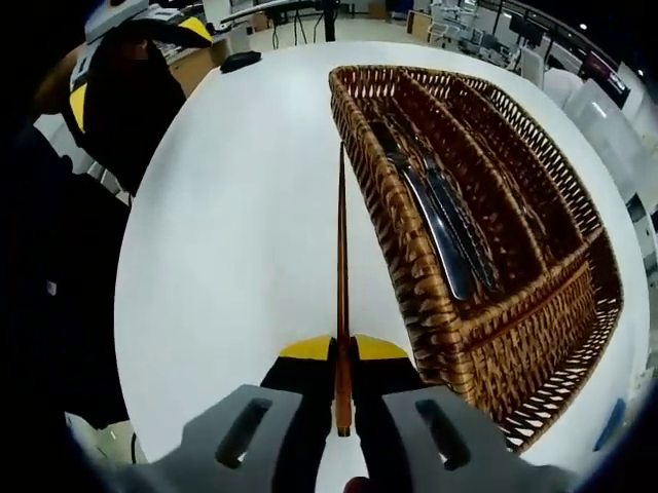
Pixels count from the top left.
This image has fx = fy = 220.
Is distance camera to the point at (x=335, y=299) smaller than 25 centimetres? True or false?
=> true
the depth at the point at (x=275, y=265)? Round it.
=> 15 centimetres
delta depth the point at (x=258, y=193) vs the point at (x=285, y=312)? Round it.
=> 4 centimetres
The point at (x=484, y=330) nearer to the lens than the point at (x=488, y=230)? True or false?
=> true
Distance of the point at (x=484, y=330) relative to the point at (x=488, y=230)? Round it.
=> 7 centimetres
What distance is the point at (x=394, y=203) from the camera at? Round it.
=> 11 centimetres
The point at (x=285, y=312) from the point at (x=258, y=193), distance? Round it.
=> 10 centimetres
